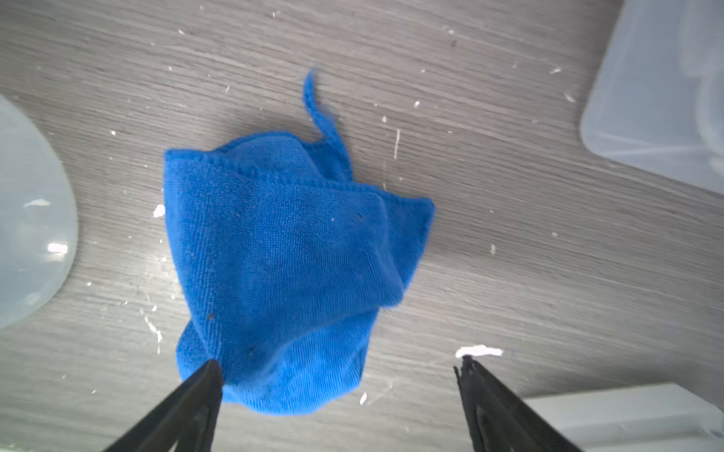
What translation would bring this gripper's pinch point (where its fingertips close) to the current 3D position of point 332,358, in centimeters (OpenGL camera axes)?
(-0.9, -1.0, -3.1)

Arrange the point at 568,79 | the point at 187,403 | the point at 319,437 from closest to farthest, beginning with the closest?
the point at 187,403 → the point at 568,79 → the point at 319,437

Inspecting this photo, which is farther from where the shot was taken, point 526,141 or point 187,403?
point 526,141

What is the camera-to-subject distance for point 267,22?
0.463 ft

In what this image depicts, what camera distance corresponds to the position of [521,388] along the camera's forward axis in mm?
184

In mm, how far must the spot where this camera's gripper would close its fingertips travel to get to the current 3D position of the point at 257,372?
39

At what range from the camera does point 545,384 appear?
18.4cm

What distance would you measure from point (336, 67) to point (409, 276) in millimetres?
122

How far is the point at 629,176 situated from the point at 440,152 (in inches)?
4.79

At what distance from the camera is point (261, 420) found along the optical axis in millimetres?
184

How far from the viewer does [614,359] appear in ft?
0.59

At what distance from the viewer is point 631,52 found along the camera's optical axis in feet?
0.48

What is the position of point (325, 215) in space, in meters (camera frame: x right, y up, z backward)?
(-0.012, 0.006, -0.125)

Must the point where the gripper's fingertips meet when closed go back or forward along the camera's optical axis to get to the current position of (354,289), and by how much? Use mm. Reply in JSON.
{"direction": "forward", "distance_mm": 27}

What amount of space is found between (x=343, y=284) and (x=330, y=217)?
1.22 inches

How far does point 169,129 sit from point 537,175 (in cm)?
22.5

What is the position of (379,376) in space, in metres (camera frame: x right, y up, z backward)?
(0.021, -0.098, -0.180)

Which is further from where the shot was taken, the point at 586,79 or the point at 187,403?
the point at 586,79

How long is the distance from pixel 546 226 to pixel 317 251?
150 millimetres

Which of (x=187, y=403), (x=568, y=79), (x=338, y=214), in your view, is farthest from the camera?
(x=568, y=79)

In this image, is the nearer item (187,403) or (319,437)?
(187,403)

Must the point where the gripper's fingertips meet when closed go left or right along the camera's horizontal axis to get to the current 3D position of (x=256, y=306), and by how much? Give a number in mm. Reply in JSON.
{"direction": "left", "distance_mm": 40}

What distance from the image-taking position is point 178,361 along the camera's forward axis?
0.11m

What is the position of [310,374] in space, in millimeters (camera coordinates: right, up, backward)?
(-20, -67, -125)

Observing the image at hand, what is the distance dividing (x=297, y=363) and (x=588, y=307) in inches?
7.73

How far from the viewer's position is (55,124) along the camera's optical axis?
148 millimetres

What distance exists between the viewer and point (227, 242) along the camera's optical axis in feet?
0.34
